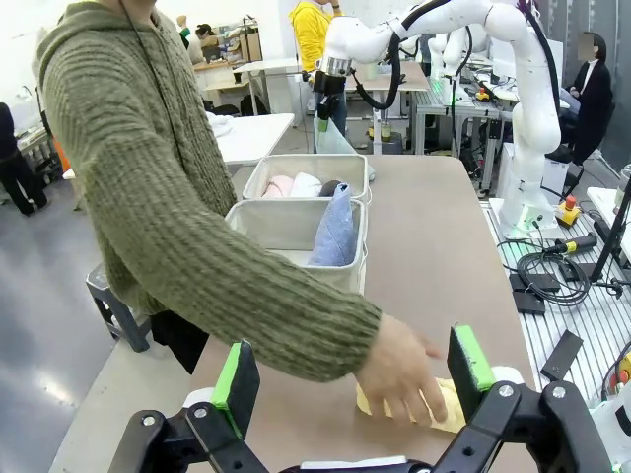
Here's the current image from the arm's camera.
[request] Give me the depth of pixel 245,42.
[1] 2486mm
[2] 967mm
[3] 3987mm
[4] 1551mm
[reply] [3] 3987mm
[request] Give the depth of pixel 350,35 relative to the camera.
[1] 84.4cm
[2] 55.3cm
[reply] [1] 84.4cm
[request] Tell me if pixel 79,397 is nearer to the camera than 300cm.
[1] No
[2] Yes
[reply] [2] Yes
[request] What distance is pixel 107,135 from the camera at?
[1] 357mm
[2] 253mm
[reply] [1] 357mm
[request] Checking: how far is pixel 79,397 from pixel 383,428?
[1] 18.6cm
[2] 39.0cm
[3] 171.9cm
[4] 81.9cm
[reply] [3] 171.9cm
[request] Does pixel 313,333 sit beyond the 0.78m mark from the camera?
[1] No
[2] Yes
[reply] [1] No
